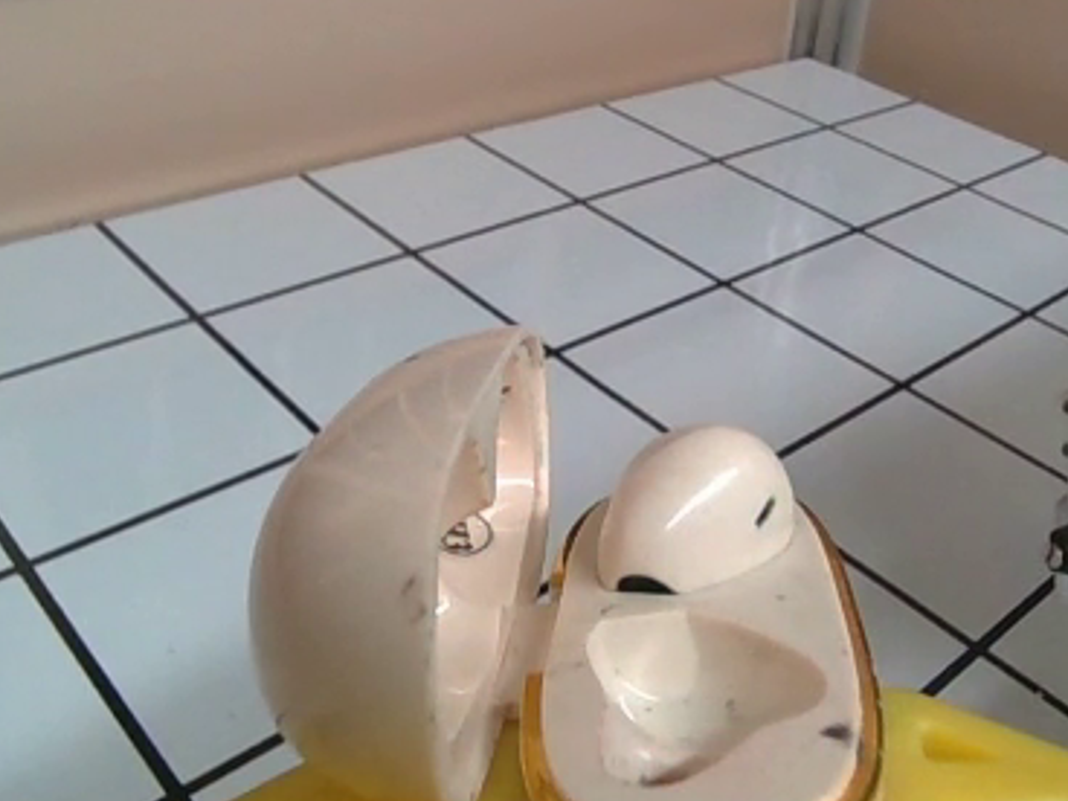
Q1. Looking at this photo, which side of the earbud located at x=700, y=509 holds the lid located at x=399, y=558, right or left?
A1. Left

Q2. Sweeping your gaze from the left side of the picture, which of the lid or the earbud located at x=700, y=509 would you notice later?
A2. The earbud

